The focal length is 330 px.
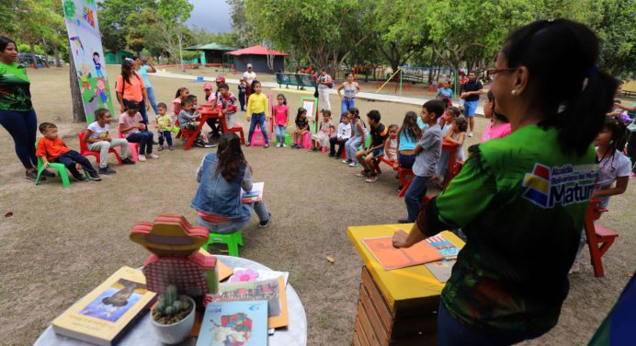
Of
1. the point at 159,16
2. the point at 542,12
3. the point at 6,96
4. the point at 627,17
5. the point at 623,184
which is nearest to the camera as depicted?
the point at 623,184

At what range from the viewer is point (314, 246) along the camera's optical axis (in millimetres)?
3877

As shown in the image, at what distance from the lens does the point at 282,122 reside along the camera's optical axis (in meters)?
8.16

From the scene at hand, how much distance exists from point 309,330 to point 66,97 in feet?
55.5

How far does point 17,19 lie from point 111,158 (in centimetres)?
2263

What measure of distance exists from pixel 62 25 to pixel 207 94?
2946 centimetres

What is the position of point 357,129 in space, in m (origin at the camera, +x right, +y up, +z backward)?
(0.79, 0.88, -6.59)

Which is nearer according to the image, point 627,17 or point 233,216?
point 233,216

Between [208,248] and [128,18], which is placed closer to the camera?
[208,248]

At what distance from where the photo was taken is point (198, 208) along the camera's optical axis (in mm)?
3301

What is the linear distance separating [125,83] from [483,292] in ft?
27.1

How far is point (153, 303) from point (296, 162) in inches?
214

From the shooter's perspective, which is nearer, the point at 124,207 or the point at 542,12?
the point at 124,207

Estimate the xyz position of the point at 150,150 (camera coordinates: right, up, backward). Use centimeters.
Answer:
(-355, 48, -689)

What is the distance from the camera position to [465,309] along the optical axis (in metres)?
1.21

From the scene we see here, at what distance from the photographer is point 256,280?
6.28 ft

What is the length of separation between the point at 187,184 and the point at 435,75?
109 ft

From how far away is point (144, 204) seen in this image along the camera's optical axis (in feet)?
15.6

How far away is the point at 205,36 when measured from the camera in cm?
6844

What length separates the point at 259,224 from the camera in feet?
14.1

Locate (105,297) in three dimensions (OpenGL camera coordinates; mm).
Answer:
(-1096, -642, -1680)

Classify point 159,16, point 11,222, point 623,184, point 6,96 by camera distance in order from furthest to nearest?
1. point 159,16
2. point 6,96
3. point 11,222
4. point 623,184

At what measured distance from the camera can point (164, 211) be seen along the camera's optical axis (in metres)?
4.57
